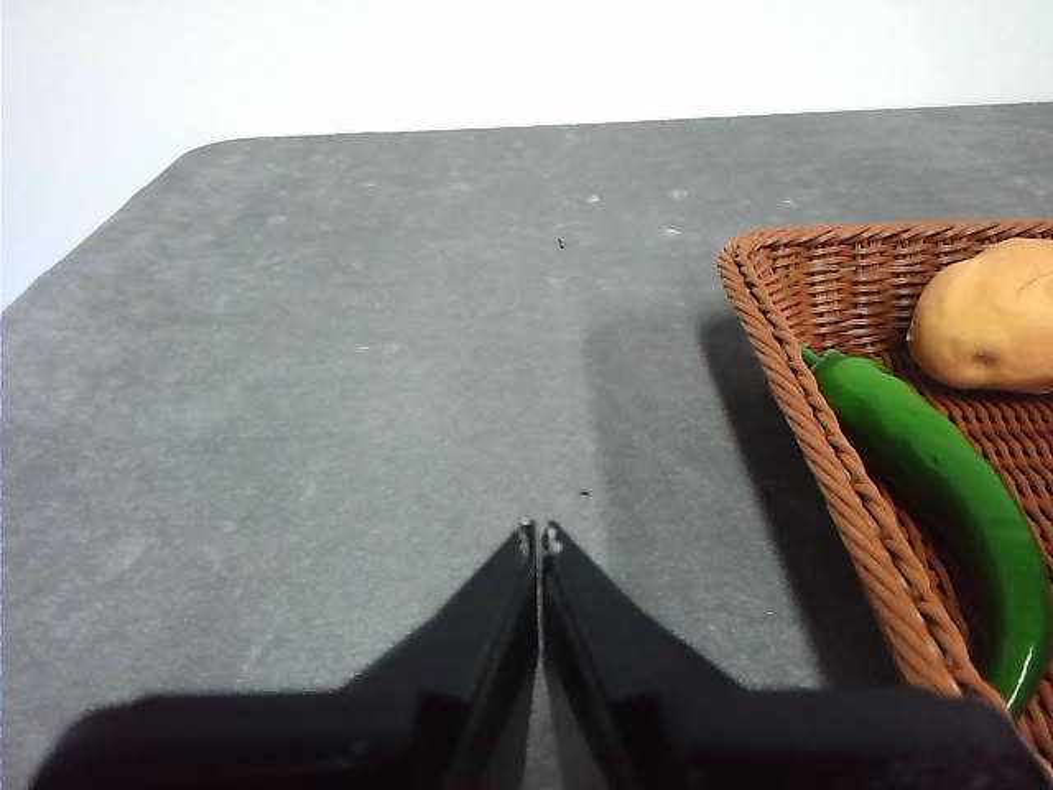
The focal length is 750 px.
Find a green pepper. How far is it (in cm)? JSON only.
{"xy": [938, 496], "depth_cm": 25.4}
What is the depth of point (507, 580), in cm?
10.6
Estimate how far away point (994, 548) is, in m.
0.232
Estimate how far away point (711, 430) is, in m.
0.340
